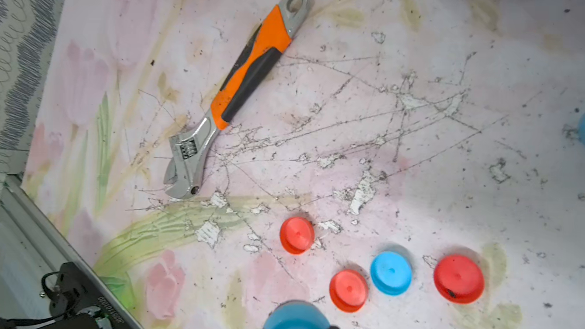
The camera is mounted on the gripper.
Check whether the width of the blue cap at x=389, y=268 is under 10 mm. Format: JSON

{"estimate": false}

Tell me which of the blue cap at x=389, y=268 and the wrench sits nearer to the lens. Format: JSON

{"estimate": "blue cap"}

